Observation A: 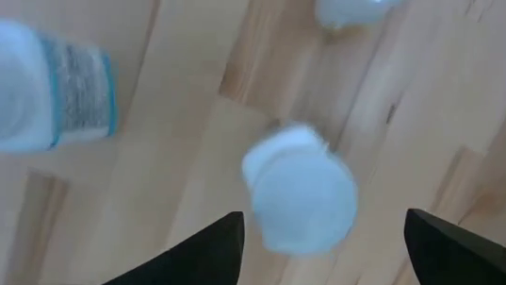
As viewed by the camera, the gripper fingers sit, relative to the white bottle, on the right.
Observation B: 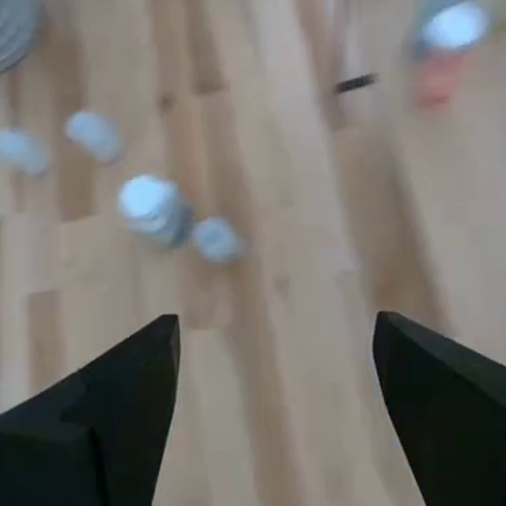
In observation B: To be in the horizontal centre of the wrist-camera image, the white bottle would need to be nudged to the right.
